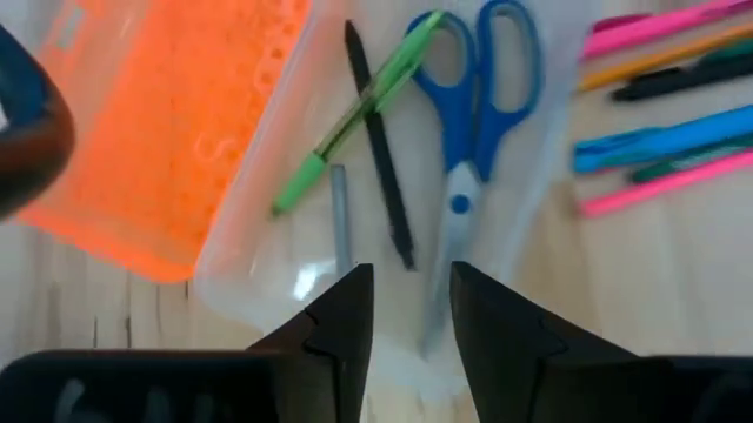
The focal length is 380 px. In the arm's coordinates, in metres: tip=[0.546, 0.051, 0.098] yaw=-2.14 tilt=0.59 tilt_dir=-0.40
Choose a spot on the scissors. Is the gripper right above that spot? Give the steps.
Scissors: at (473, 112)
Where the gripper would land: (419, 292)
Gap right in the picture ≈ 0.032 m
Gap up in the picture ≈ 0.093 m
Picture right, in the arm's axes = (cos(yaw), sin(yaw)) = (cos(-2.14), sin(-2.14)) = (-0.539, -0.842)
Picture up, in the arm's axes = (-sin(yaw), cos(yaw)) = (0.842, -0.539)
Move = gap right × picture right + gap up × picture up = 0.032 × (-0.539, -0.842) + 0.093 × (0.842, -0.539) = (0.061, -0.077) m
Target = tip + move = (0.546, 0.051) + (0.061, -0.077) = (0.607, -0.026) m
Length of the move = √(0.061² + (-0.077)²) = 0.098 m
Lined up (within 0.02 m)? 0.098 ≥ 0.02, so no
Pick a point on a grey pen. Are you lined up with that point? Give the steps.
Grey pen: at (341, 220)
Where the gripper would land: (419, 292)
Gap right in the picture ≈ -0.040 m
Gap up in the picture ≈ 0.038 m
Picture right, in the arm's axes = (cos(yaw), sin(yaw)) = (cos(-2.14), sin(-2.14)) = (-0.539, -0.842)
Picture up, in the arm's axes = (-sin(yaw), cos(yaw)) = (0.842, -0.539)
Move = gap right × picture right + gap up × picture up = -0.040 × (-0.539, -0.842) + 0.038 × (0.842, -0.539) = (0.054, 0.013) m
Target = tip + move = (0.546, 0.051) + (0.054, 0.013) = (0.600, 0.064) m
Length of the move = √(0.054² + 0.013²) = 0.056 m
Lined up (within 0.02 m)? 0.056 ≥ 0.02, so no
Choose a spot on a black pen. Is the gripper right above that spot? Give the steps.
Black pen: at (379, 148)
Where the gripper would land: (419, 292)
Gap right in the picture ≈ -0.019 m
Gap up in the picture ≈ 0.076 m
Picture right, in the arm's axes = (cos(yaw), sin(yaw)) = (cos(-2.14), sin(-2.14)) = (-0.539, -0.842)
Picture up, in the arm's axes = (-sin(yaw), cos(yaw)) = (0.842, -0.539)
Move = gap right × picture right + gap up × picture up = -0.019 × (-0.539, -0.842) + 0.076 × (0.842, -0.539) = (0.074, -0.025) m
Target = tip + move = (0.546, 0.051) + (0.074, -0.025) = (0.620, 0.026) m
Length of the move = √(0.074² + (-0.025)²) = 0.078 m
Lined up (within 0.02 m)? 0.078 ≥ 0.02, so no
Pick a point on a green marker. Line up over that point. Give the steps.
Green marker: at (352, 114)
Where the gripper would land: (419, 292)
Gap right in the picture ≈ -0.032 m
Gap up in the picture ≈ 0.093 m
Picture right, in the arm's axes = (cos(yaw), sin(yaw)) = (cos(-2.14), sin(-2.14)) = (-0.539, -0.842)
Picture up, in the arm's axes = (-sin(yaw), cos(yaw)) = (0.842, -0.539)
Move = gap right × picture right + gap up × picture up = -0.032 × (-0.539, -0.842) + 0.093 × (0.842, -0.539) = (0.096, -0.023) m
Target = tip + move = (0.546, 0.051) + (0.096, -0.023) = (0.642, 0.028) m
Length of the move = √(0.096² + (-0.023)²) = 0.099 m
Lined up before moving (within 0.02 m)? 0.099 ≥ 0.02, so no
